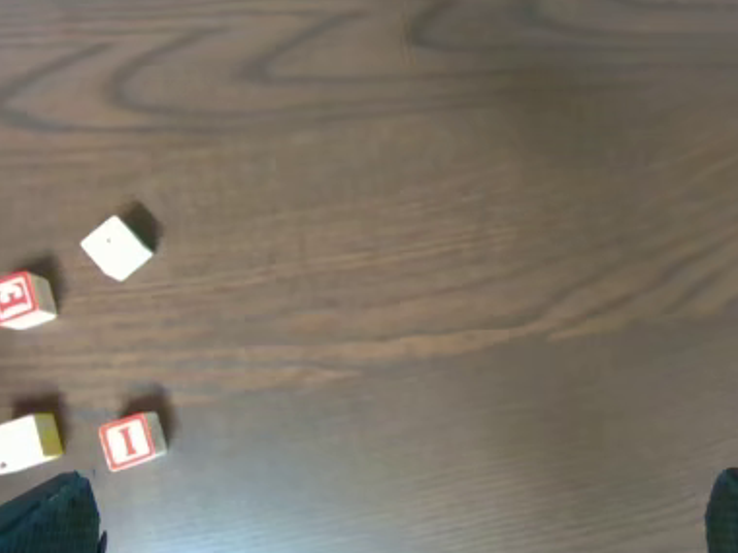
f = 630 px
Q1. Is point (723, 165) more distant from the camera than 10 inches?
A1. Yes.

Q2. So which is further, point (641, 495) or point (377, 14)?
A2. Point (377, 14).

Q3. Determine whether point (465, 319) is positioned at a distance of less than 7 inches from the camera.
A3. No.

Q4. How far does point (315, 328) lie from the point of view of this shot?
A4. ~18.2 inches.

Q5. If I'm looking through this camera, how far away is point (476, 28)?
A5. ~20.1 inches.

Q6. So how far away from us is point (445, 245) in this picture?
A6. ~18.7 inches.

